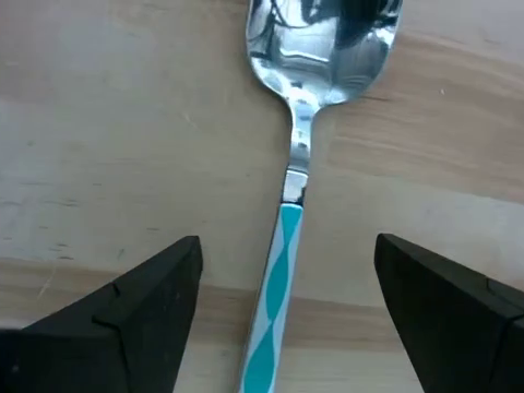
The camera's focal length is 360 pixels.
<question>How far off are the gripper fingertips from the teal-and-white handle located at column 280, row 285? Round it. Spell it out.</question>
<answer>one centimetre</answer>
